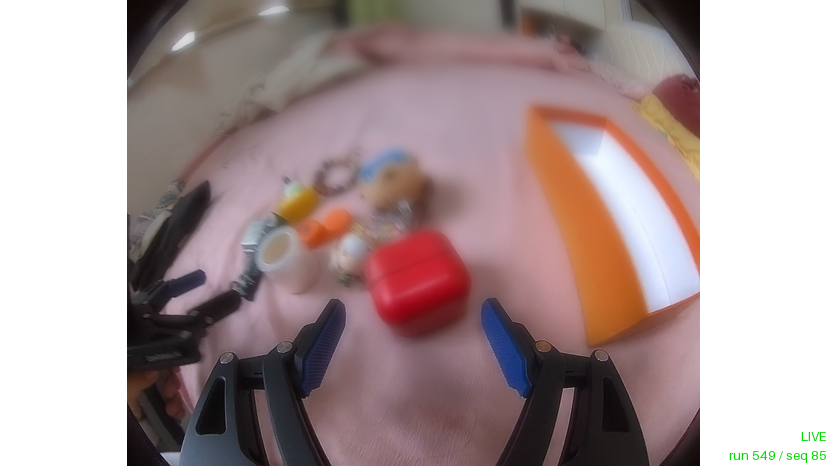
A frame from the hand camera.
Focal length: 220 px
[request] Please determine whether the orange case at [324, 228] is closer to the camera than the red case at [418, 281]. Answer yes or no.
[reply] No.
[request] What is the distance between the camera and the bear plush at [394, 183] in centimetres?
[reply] 16.2 cm.
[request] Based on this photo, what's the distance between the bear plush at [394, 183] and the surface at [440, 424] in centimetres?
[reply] 16.7 cm.
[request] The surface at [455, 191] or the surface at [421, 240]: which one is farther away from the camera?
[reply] The surface at [455, 191].
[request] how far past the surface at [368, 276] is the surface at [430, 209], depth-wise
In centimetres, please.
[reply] 8.0 cm.
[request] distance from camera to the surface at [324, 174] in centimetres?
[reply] 26.2 cm.
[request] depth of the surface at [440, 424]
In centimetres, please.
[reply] 9.7 cm.
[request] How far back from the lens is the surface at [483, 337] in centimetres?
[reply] 12.5 cm.
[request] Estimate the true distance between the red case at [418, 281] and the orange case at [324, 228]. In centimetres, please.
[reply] 12.7 cm.
